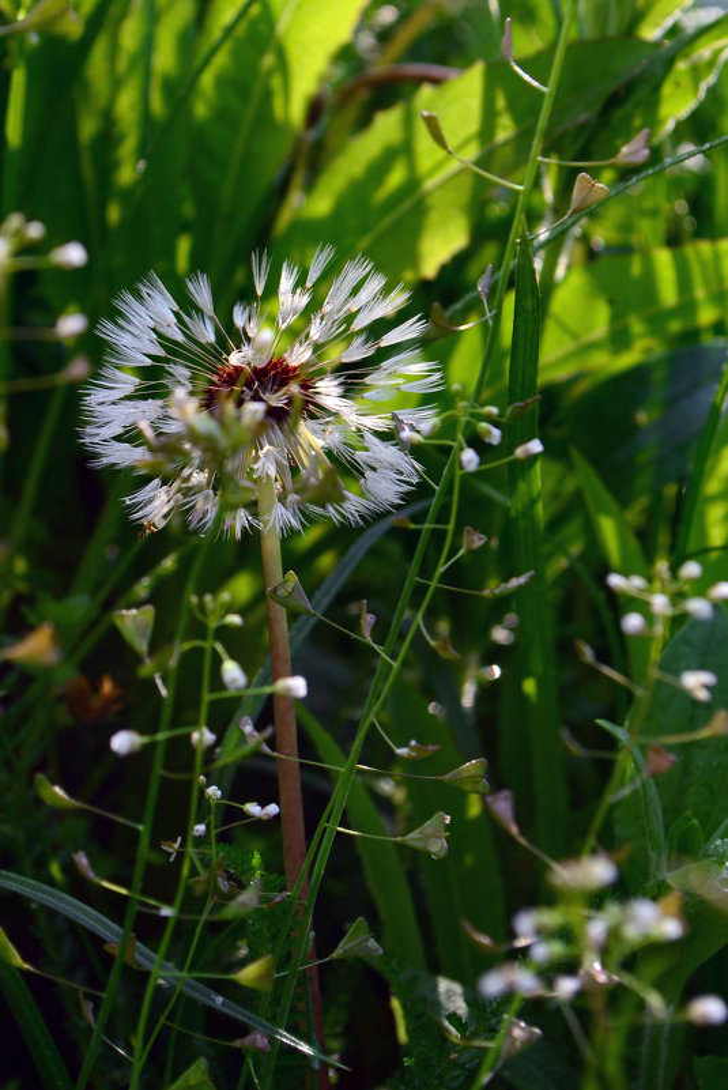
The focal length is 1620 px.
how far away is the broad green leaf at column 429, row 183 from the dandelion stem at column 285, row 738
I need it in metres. 0.124 metres
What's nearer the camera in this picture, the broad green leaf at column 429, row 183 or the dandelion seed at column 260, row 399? The dandelion seed
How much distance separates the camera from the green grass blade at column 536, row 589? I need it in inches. 8.9 inches
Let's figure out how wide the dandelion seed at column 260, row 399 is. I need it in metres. 0.043 metres
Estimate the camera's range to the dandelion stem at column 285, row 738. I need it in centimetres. 18.7 centimetres
